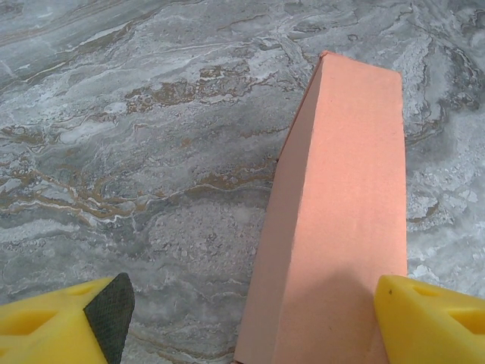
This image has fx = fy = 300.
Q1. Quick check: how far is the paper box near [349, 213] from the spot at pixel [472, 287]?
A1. Approx. 17.5 cm.

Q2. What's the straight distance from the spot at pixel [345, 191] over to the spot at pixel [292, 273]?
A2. Approx. 3.8 cm.

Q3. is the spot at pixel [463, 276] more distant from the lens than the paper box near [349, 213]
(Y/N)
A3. Y.

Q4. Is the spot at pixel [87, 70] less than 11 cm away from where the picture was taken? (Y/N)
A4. N.

